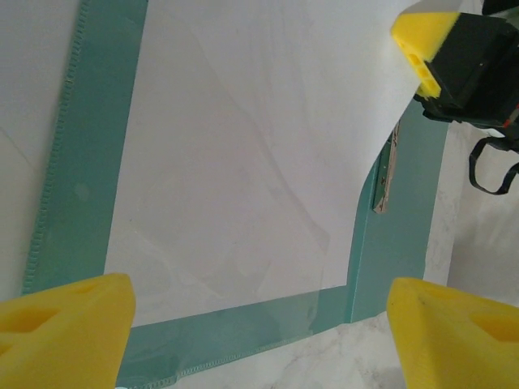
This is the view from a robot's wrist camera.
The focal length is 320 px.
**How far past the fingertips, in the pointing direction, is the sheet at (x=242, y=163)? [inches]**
3.5

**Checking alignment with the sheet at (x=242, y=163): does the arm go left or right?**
left

